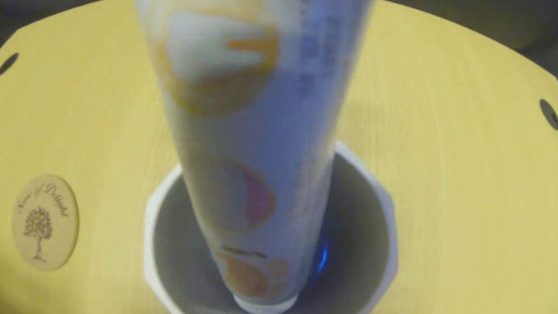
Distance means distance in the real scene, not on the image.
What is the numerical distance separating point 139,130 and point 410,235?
0.704ft

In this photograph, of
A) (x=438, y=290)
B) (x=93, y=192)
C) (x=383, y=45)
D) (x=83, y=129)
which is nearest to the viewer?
(x=438, y=290)

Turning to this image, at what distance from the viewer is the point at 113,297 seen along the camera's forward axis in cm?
13.2

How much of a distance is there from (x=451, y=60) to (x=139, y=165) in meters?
0.328

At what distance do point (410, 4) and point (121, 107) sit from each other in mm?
412

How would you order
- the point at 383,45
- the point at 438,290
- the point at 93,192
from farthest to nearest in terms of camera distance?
the point at 383,45
the point at 93,192
the point at 438,290

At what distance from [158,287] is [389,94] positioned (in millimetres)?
217

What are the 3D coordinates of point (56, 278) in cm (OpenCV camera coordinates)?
(-17.5, 10.2, 13.0)

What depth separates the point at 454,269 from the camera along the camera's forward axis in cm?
14.5

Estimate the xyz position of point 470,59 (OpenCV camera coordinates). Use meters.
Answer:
(0.231, -0.143, 0.240)

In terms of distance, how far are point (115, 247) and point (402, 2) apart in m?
0.480

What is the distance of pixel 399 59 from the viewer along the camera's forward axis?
0.741ft

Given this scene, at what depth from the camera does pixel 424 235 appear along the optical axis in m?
0.156

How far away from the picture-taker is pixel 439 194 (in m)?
0.169

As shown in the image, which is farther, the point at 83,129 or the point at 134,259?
the point at 83,129

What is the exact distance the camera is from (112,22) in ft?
0.826

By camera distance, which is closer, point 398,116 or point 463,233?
point 463,233

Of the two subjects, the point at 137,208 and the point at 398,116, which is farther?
the point at 398,116

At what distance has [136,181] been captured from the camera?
0.168 metres

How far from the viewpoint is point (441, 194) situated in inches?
6.65

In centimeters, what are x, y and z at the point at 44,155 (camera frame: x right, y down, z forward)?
(-21.2, -0.9, 17.2)

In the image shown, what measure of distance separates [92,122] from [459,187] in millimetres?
306

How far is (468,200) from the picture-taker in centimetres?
16.7
